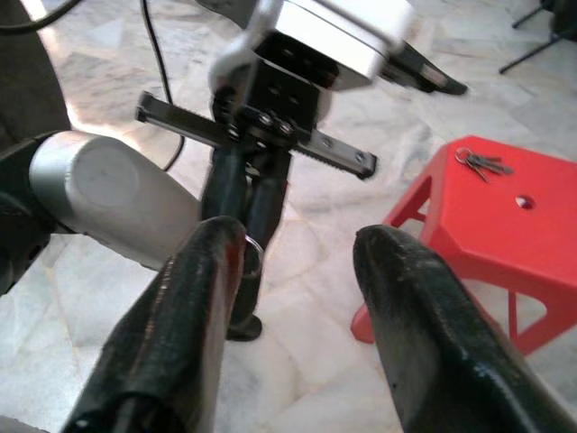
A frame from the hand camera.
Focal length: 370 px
**Question:** distance from the spot at pixel (378,266) to the spot at pixel (478,250)? Use metres. Digits only.
**Answer:** 0.452

**Question:** Could you estimate how far the spot at pixel (478,250) is from the camera? Use metres. Digits only.
**Answer:** 0.472

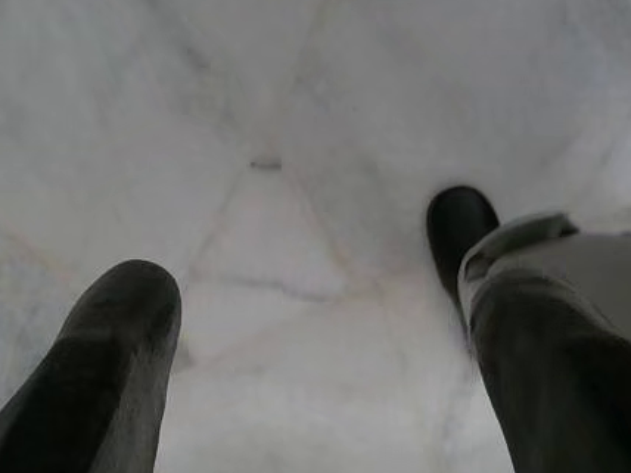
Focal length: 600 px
**Question:** distance from the spot at pixel (27,299) to the spot at pixel (161,136)? Use metres. Digits only.
**Answer:** 0.240

**Question:** Could you estimate how far the spot at pixel (27,299) is from the camera? Use metres. Digits only.
**Answer:** 0.638

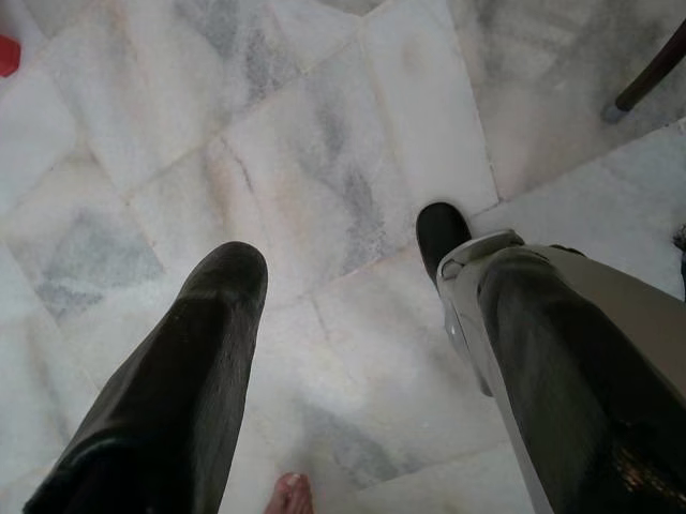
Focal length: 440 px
**Question:** distance from the spot at pixel (398,150) to the spot at pixel (346,129)? Use metres. Digits only.
**Answer:** 0.079

**Question:** Could you estimate how far the spot at pixel (404,452) is from the camera? Use metres. Digits only.
**Answer:** 0.657

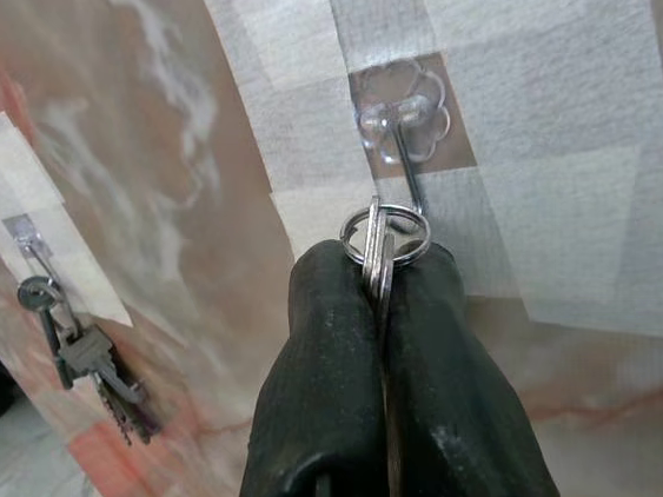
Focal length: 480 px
**Question:** distance from the spot at pixel (575,79) to the spot at pixel (300,199)? Use metres. Digits only.
**Answer:** 0.073

**Question:** Could you estimate how far the spot at pixel (300,199) is from the camera? Use metres. Digits only.
**Answer:** 0.132

